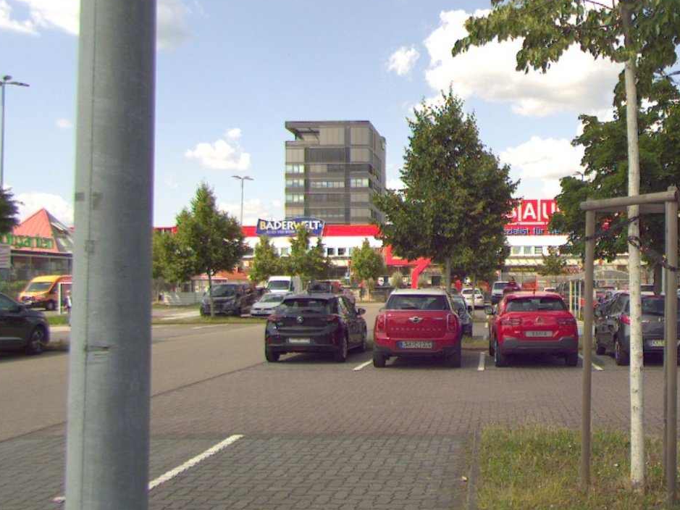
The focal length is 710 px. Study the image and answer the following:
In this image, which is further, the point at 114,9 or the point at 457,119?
the point at 457,119

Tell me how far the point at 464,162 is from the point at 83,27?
17.5m

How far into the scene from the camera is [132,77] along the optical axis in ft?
7.46

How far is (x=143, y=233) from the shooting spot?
2248 millimetres

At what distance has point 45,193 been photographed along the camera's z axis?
2.21 meters

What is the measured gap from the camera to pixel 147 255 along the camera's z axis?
2.17m

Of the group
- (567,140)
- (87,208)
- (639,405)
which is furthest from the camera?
(567,140)

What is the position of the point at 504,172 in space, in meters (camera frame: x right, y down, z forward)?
(4.49, -2.16, 19.11)

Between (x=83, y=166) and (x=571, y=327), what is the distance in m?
12.7

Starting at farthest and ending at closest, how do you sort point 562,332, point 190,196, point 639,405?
point 190,196
point 562,332
point 639,405

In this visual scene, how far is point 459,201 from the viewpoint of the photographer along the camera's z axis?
18419 mm

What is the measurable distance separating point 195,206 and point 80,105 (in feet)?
122

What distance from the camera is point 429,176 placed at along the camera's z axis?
18.9m

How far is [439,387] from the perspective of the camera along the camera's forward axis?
10920mm

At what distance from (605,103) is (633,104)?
0.25 m

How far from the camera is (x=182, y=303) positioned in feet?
187

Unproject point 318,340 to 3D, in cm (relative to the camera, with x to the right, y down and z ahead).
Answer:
(-37, 171, 1528)

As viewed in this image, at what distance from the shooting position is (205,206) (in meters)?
38.8

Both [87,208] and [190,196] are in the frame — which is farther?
[190,196]

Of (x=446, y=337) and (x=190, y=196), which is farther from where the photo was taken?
(x=190, y=196)

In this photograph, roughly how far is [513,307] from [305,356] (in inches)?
191

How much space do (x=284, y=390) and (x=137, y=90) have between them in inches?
354

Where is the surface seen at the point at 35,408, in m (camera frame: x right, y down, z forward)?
(-3.68, 1.85, 9.79)
